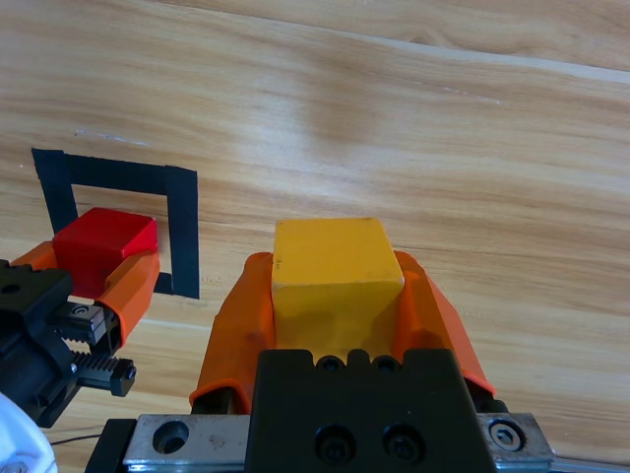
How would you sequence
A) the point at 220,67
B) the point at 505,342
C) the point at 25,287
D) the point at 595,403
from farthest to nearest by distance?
the point at 595,403
the point at 505,342
the point at 220,67
the point at 25,287

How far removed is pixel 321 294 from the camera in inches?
4.57

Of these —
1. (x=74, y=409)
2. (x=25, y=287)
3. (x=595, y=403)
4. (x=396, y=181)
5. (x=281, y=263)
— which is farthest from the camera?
(x=74, y=409)

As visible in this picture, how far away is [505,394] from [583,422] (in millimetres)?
87

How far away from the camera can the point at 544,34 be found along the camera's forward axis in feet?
0.633

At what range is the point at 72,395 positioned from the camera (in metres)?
0.173

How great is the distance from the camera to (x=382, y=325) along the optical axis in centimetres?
12.4

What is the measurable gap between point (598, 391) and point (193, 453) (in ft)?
1.243

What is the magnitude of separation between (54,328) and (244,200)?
0.414ft

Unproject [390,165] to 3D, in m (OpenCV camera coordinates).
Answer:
(0.045, -0.048, 0.232)

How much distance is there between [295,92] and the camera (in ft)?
0.696

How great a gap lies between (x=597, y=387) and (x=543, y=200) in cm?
19.8

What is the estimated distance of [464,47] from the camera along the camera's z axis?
0.648 ft

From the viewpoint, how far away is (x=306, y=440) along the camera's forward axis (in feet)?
0.212

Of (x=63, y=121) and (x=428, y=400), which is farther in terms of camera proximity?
(x=63, y=121)

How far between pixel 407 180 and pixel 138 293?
0.542 ft

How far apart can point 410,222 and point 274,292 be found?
0.516ft

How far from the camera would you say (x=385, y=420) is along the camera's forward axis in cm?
6.8

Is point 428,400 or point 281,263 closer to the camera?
point 428,400

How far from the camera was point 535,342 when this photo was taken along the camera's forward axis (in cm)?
30.1

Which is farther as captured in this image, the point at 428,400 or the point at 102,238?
the point at 102,238

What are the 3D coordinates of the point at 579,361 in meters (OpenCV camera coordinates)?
(0.215, 0.094, 0.310)

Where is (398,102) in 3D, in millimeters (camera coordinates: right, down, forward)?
(46, -78, 213)
